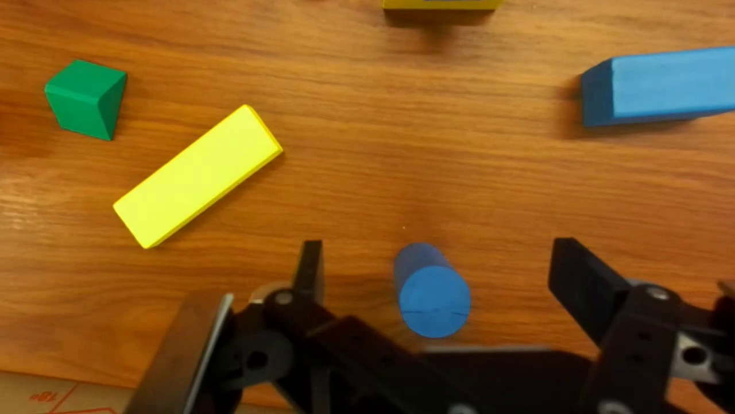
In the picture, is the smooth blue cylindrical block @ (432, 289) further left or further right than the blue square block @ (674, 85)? left
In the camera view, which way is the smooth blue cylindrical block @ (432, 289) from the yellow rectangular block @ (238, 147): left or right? right
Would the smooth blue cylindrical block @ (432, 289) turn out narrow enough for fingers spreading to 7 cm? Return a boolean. true
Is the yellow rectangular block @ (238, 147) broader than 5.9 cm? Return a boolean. false
